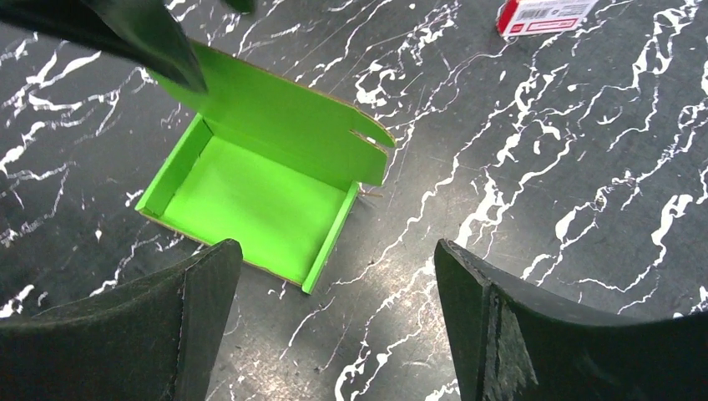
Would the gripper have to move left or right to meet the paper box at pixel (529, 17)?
I'm going with right.

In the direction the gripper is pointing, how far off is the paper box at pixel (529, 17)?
It's 8.9 inches.

